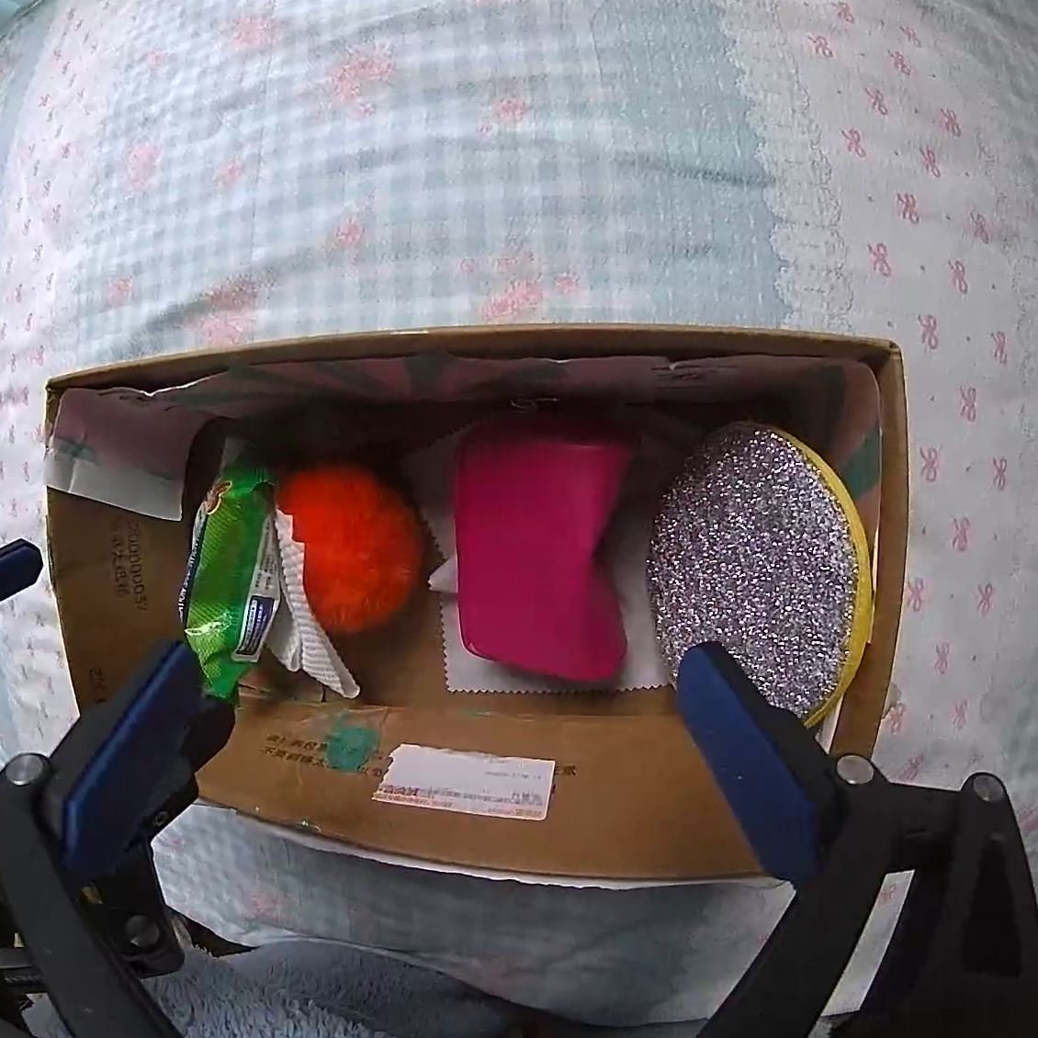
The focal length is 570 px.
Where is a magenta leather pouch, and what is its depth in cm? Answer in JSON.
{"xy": [537, 484], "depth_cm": 18.9}
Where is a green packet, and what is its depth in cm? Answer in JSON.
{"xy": [231, 583], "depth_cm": 23.4}
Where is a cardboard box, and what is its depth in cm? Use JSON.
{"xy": [635, 799], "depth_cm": 17.5}
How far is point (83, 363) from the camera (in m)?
0.332
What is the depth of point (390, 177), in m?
0.251
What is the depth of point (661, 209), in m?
0.214
